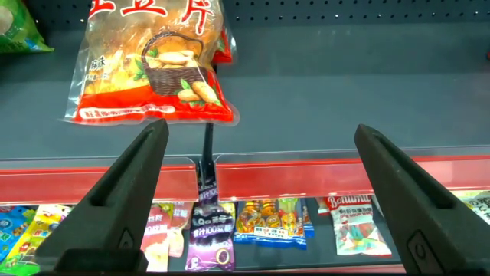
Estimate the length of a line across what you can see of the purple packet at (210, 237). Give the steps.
Physical span ≈ 10.0 cm
Opposite edges: (190, 238), (231, 237)
Span in pixels = √((231 - 190)² + (238 - 237)²) = 41 px
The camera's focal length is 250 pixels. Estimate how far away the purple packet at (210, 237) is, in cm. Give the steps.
Depth = focal length · physical span / span in pixels = 250 · 10.0 / 41 = 61.0 cm
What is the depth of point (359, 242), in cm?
56.4
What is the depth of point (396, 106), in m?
0.295
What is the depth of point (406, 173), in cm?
9.2
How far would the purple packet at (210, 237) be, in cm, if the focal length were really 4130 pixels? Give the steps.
Depth = focal length · physical span / span in pixels = 4130 · 10.0 / 41 = 1007.3 cm
